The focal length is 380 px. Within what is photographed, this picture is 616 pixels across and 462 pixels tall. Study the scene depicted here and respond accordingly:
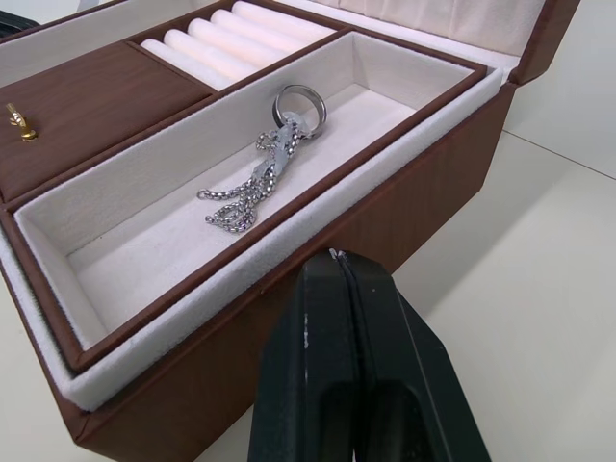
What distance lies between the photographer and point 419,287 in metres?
0.140

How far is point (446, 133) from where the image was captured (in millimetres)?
116

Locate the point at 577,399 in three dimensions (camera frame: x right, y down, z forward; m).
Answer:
(0.082, 0.051, 0.111)

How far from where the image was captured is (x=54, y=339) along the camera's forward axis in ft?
0.257

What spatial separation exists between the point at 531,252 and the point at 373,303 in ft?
0.358

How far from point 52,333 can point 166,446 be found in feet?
0.128

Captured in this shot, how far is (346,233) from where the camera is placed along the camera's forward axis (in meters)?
0.102

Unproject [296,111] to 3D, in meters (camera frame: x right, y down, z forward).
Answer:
(-0.004, -0.047, 0.149)

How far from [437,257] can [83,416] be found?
124 millimetres

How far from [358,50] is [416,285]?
0.328 feet

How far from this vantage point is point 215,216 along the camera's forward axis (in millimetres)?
125

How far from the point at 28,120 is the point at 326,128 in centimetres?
10.9

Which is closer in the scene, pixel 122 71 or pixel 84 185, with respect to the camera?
pixel 84 185

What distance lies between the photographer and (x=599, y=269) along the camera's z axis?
5.48 inches

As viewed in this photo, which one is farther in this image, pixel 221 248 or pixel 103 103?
pixel 103 103

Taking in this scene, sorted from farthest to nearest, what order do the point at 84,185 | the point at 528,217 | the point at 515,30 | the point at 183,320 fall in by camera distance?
the point at 528,217
the point at 515,30
the point at 84,185
the point at 183,320

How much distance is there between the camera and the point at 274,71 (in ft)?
0.459

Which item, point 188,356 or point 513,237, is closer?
point 188,356

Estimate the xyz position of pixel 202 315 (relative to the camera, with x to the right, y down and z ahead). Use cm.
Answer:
(-2.2, 1.8, 7.9)

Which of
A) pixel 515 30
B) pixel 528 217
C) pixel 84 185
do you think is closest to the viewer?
pixel 84 185

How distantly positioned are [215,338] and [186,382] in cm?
1.2

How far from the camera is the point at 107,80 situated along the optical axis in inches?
5.93

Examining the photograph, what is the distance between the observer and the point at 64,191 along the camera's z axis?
11.1 cm
